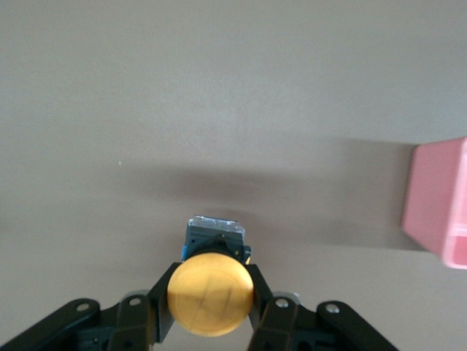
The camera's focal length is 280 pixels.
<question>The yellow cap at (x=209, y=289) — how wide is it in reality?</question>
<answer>approximately 3.8 centimeters</answer>
